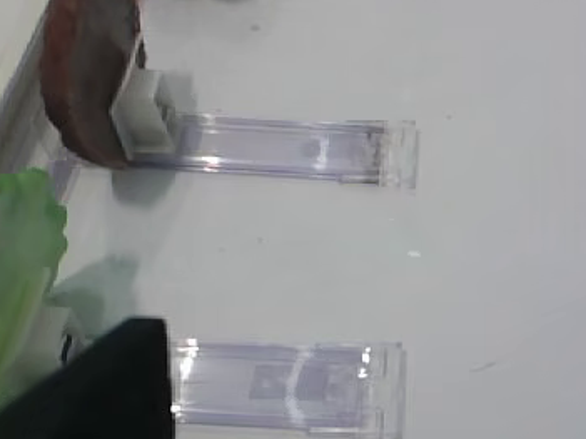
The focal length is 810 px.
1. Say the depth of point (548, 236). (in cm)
37.0 cm
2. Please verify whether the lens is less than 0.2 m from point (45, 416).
yes
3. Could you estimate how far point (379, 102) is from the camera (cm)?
42.7 cm
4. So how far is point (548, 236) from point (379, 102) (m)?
0.116 m
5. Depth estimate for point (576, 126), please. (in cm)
40.9 cm
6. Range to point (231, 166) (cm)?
40.7 cm
